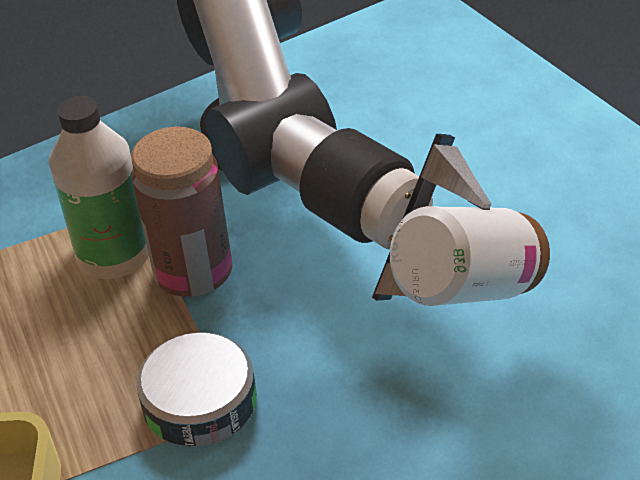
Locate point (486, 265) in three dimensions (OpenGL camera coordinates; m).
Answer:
(0.109, -0.017, -0.766)

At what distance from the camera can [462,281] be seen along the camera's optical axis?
753 mm

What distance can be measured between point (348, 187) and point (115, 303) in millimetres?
234

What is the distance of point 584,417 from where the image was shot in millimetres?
842

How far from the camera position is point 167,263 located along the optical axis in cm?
91.7

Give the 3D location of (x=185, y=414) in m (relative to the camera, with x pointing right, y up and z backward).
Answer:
(-0.094, -0.122, -0.818)

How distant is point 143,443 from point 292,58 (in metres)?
0.482

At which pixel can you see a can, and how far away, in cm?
[197,389], 83.4 cm

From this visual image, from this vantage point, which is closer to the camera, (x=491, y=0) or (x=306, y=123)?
(x=306, y=123)

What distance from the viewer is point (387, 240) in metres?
0.839

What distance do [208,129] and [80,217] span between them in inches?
4.85

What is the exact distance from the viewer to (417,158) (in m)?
1.059

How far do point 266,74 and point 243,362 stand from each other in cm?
22.6

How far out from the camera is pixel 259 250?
0.985m

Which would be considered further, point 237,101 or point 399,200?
point 237,101

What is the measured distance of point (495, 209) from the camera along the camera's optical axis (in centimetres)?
81.4

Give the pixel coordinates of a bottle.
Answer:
(97, 192)

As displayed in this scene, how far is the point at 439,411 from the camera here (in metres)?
0.853

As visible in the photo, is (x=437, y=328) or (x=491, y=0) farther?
(x=491, y=0)
